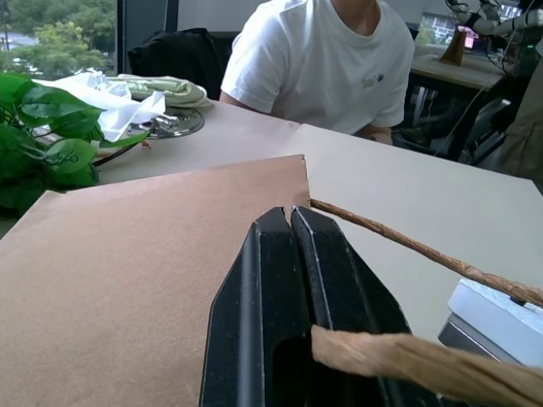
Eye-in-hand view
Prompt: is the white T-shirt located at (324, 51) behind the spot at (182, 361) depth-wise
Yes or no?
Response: yes

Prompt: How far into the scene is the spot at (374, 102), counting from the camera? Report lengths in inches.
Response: 38.2 inches

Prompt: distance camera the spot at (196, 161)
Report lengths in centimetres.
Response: 52.7 centimetres

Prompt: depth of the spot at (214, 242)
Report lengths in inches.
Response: 4.9 inches

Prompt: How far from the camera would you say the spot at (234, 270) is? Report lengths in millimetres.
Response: 71 millimetres

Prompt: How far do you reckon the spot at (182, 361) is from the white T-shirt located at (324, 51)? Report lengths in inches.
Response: 33.9 inches

